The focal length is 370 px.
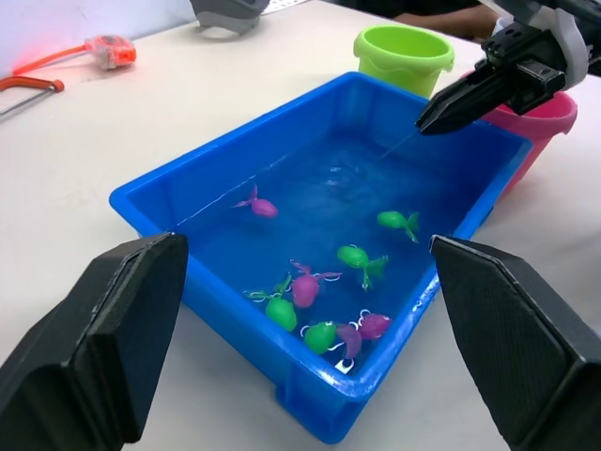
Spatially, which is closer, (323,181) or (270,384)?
(270,384)

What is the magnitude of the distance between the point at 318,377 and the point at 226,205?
0.188m

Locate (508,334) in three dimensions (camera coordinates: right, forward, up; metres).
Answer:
(0.039, 0.068, -0.021)

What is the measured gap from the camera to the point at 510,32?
0.904 feet

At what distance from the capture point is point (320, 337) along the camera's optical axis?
0.227 m

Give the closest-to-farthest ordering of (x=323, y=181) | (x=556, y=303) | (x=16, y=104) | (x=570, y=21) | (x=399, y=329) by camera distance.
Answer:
1. (x=556, y=303)
2. (x=399, y=329)
3. (x=570, y=21)
4. (x=323, y=181)
5. (x=16, y=104)

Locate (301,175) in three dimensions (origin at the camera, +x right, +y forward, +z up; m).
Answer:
(0.003, 0.364, 0.048)

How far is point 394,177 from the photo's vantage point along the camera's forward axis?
37.7 cm

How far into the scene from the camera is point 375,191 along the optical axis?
0.358 meters

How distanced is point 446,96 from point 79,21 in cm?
51.6

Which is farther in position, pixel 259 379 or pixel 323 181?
pixel 323 181

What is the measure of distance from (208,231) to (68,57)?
0.443m

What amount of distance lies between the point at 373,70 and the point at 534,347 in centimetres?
41.3

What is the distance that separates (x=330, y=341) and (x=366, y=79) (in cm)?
28.3

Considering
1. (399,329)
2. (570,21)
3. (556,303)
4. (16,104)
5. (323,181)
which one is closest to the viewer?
(556,303)

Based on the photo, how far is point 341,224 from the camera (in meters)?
0.319

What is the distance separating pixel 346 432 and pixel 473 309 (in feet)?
0.525

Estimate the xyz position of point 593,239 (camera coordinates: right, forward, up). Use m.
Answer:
(0.285, 0.352, -0.014)

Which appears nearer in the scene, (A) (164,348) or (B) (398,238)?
(A) (164,348)

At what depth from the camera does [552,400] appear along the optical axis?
59 mm

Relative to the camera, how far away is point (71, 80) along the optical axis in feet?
1.754

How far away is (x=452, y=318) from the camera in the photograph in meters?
0.090

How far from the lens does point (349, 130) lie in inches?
16.68
